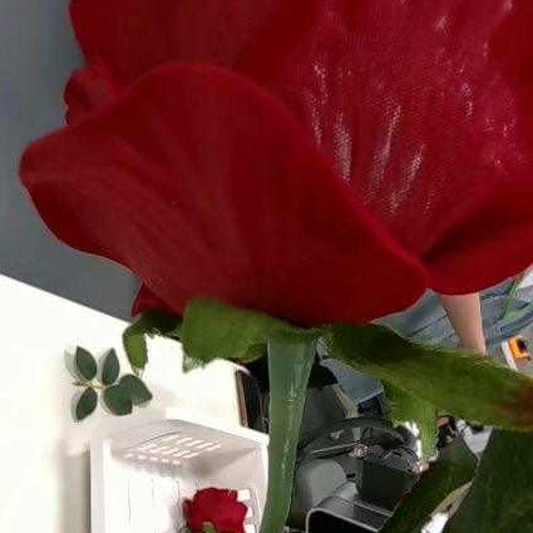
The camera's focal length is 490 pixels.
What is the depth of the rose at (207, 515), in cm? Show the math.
Actual span ≈ 8.2 cm
Endpoints: (184, 515), (245, 515)
Span in the image = 245 - 184 = 61 px
Depth = focal length × actual span / span in the image = 490 × 8.2 / 61 = 65.9 cm
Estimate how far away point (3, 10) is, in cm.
192.2
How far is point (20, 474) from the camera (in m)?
0.50
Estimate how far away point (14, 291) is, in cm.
56.6
